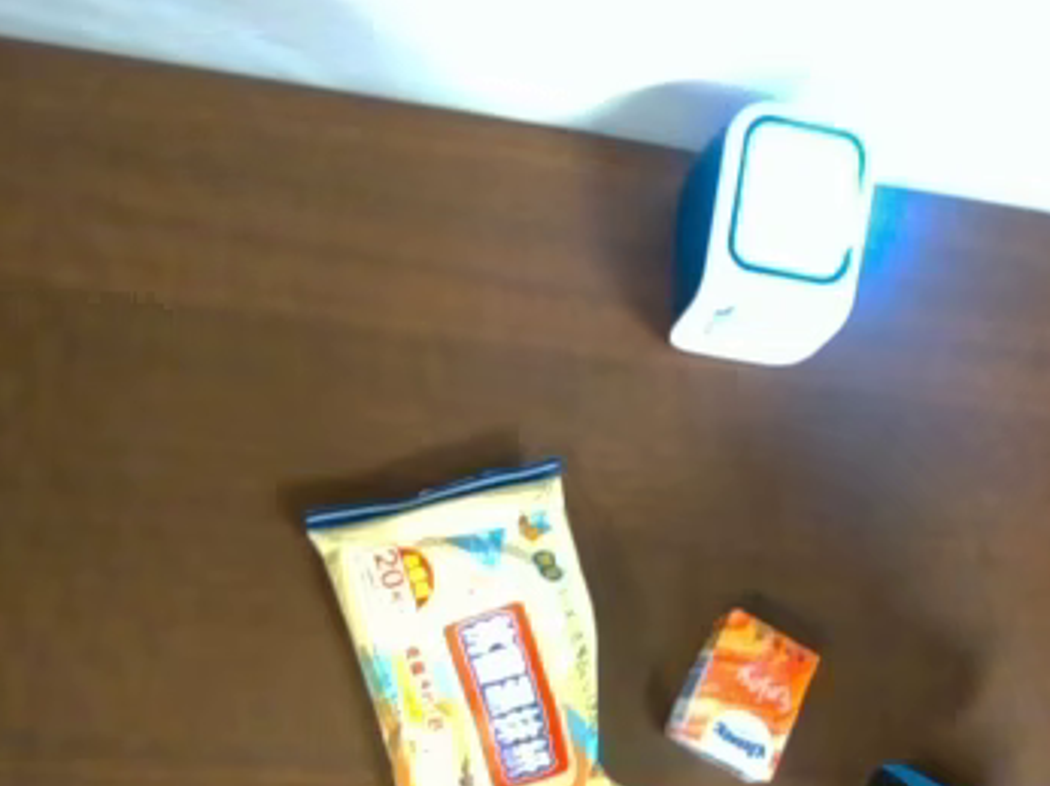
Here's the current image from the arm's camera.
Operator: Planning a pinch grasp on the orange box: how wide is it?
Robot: roughly 5.8 cm
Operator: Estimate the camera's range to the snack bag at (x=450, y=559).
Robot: roughly 50.0 cm
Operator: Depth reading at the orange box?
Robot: roughly 51.3 cm
